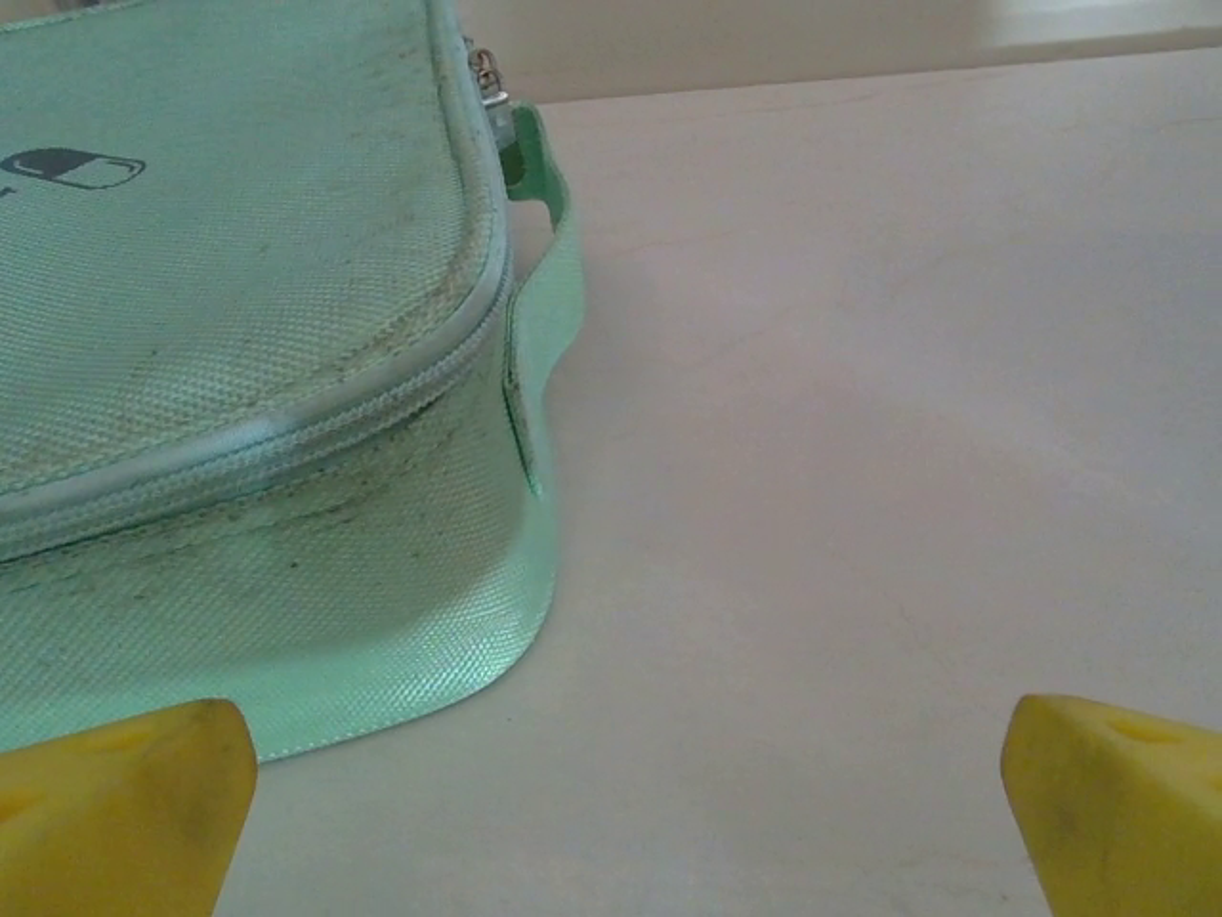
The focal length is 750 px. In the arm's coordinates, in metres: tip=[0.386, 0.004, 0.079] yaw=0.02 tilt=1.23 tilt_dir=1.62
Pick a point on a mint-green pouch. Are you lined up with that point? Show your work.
Mint-green pouch: pixel (277, 358)
Going straight down, the gripper lands at: (657, 891)
Error right in the picture ≈ -0.055 m
Error up in the picture ≈ 0.056 m
Picture right, in the arm's axes = (cos(yaw), sin(yaw)) = (cos(0.02), sin(0.02)) = (1.000, 0.020)
Picture up, in the arm's axes = (-sin(yaw), cos(yaw)) = (-0.020, 1.000)
Move = error right · picture right + error up · picture up = -0.055 · (1.000, 0.020) + 0.056 · (-0.020, 1.000) = (-0.056, 0.055) m
Goal = tip + move = (0.386, 0.004) + (-0.056, 0.055) = (0.330, 0.059) m
Length of the move = √((-0.056)² + 0.055²) = 0.078 m
Lined up (within 0.02 m)? 0.078 ≥ 0.02, so no
